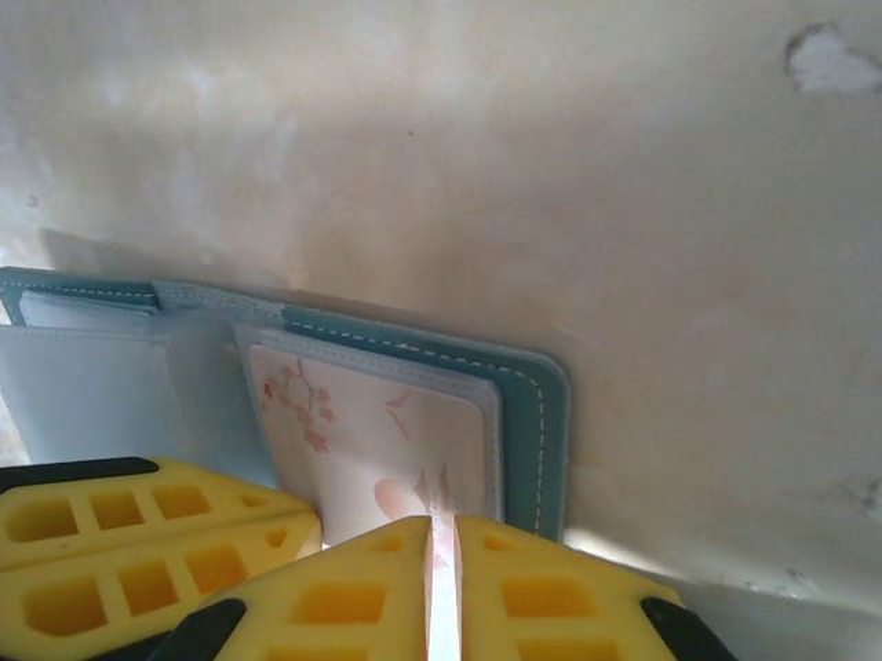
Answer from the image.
[request] How far should the hand move laterally to line up with the pale pink blossom-printed card at pixel (365,430)?
[reply] Left: 1.5 centimeters.
[request] How far forward is the pale pink blossom-printed card at pixel (365,430), measured from the fingertips along where the gripper points?
[reply] 1.6 centimeters.
[request] How far above or below the gripper's pointing line is the pale pink blossom-printed card at pixel (365,430) in the wrist camera image?
[reply] Up: 1.2 centimeters.
